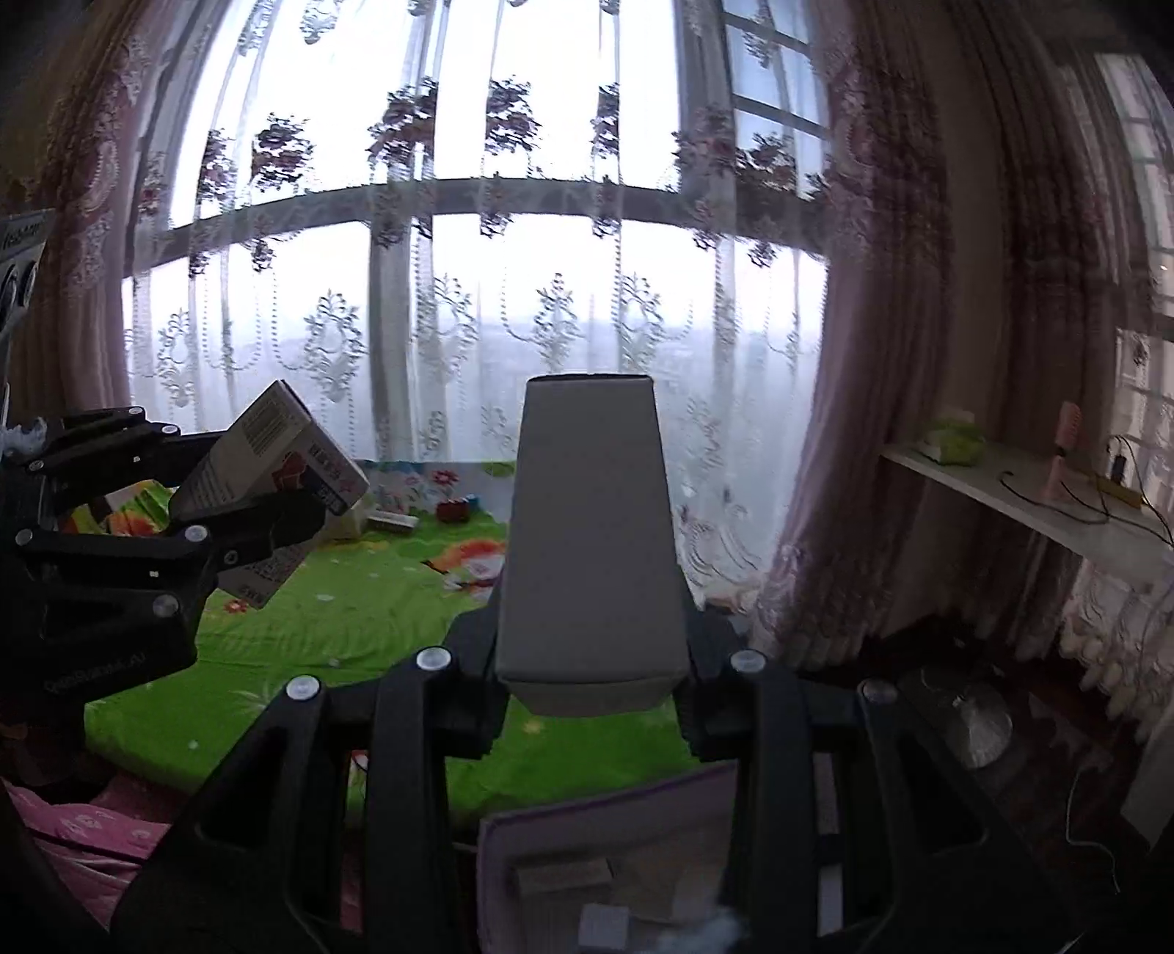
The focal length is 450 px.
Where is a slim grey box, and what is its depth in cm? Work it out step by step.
Position in the image: (593, 591)
Endpoints: (509, 545), (674, 545)
Span in pixels = 674 − 509 = 165 px
Physical span ≈ 3.4 cm
Depth = focal length × physical span ÷ span in pixels = 450 × 3.4 ÷ 165 = 9.3 cm
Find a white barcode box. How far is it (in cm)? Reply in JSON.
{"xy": [275, 448], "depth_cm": 11.3}
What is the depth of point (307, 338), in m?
0.713
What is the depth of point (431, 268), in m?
0.720
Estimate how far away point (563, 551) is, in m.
0.090
